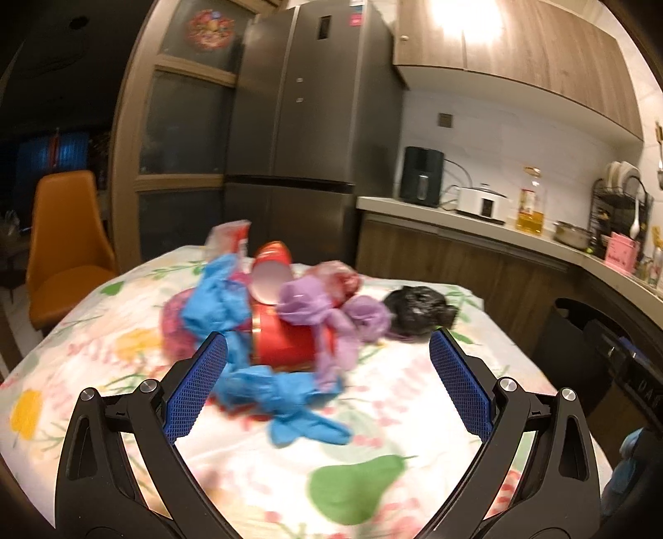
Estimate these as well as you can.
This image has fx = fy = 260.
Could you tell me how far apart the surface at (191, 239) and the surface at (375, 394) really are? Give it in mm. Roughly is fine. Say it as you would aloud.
One thousand two hundred sixty-two millimetres.

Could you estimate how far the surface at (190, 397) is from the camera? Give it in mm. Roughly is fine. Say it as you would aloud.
Seventy-two millimetres.

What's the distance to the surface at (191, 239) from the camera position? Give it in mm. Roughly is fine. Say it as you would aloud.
One thousand one hundred ninety-one millimetres.

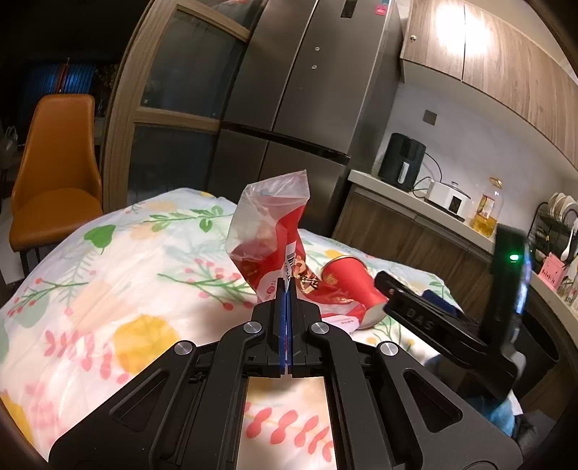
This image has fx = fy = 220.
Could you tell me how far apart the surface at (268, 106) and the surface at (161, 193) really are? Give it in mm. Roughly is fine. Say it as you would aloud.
Six hundred ninety-seven millimetres.

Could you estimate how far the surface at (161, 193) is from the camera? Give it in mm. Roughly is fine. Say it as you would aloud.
One thousand twelve millimetres.

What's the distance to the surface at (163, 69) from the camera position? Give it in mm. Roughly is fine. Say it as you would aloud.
Six hundred fifty-three millimetres.

